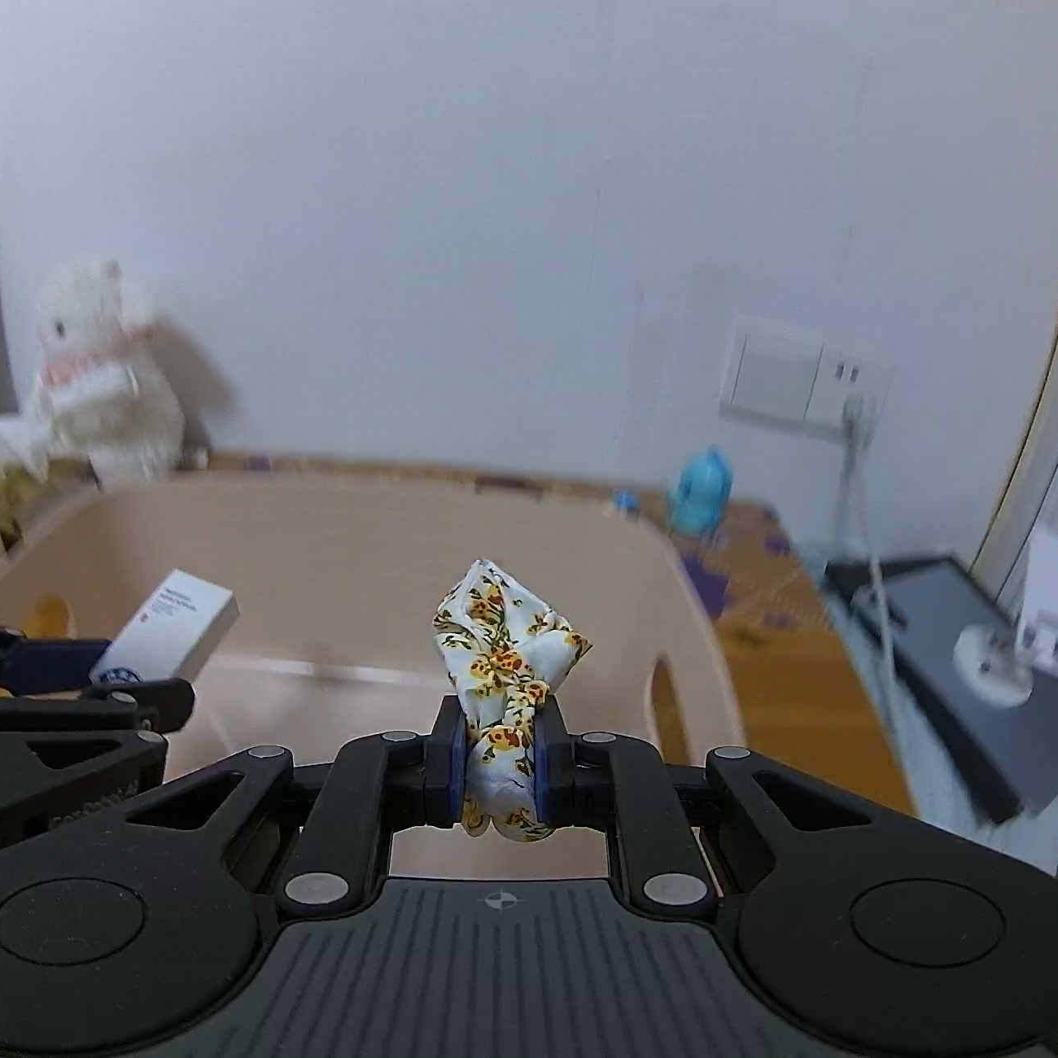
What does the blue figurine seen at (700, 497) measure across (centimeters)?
Probably around 4.4 centimeters.
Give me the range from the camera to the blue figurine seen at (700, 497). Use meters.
It's roughly 0.495 meters from the lens.
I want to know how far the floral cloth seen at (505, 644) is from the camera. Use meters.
I'd say 0.148 meters.
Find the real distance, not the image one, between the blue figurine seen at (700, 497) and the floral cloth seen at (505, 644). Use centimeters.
It's about 39.3 centimeters.
